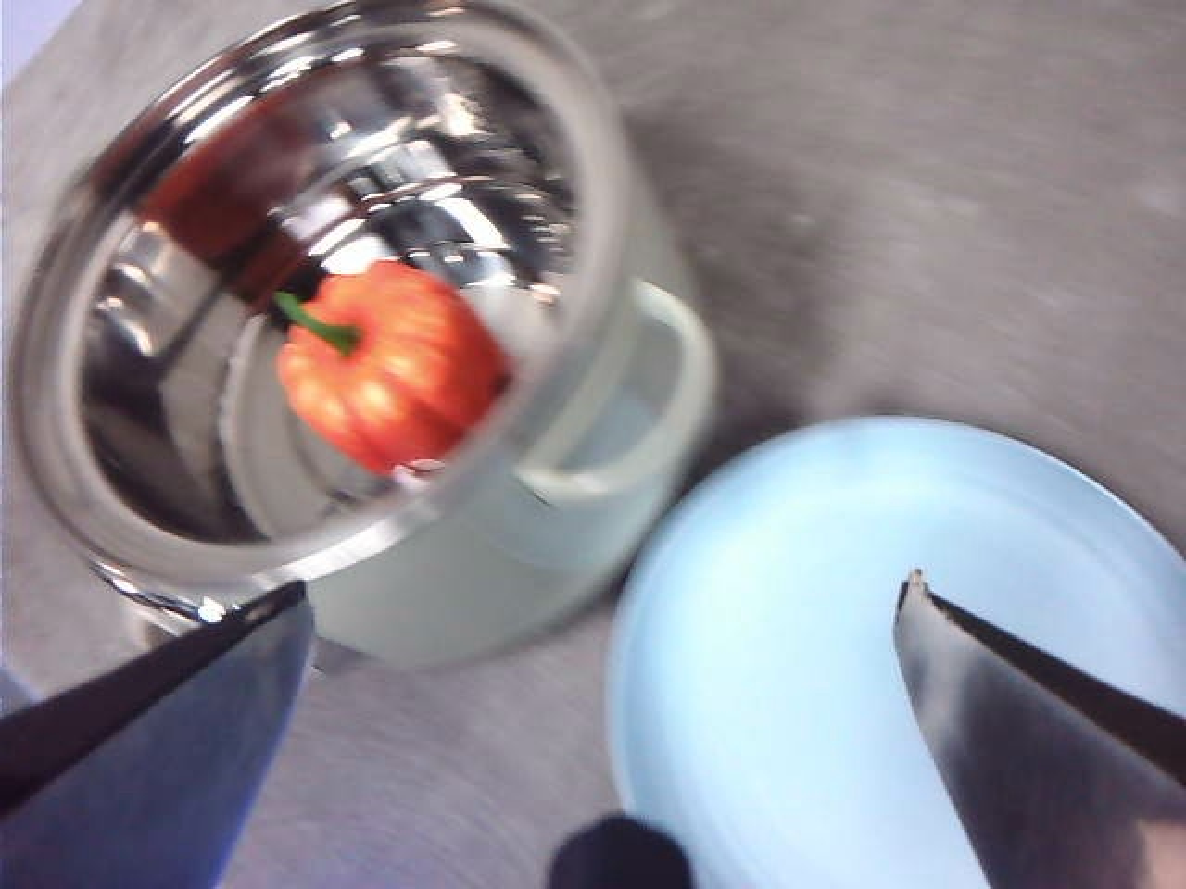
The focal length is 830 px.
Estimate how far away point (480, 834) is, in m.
0.32
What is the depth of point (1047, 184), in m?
0.35
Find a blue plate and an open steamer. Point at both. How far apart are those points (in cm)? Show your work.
Blue plate: at (834, 630), depth ≈ 31.0 cm
Open steamer: at (486, 538), depth ≈ 25.2 cm
Offset in the image plane ≈ 12.8 cm
Depth offset = 31.0 − 25.2 = 5.8 cm
Total distance = √(offset in the image plane² + depth offset²) = √(12.8² + 5.8²) = 14.1 cm
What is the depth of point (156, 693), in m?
0.09
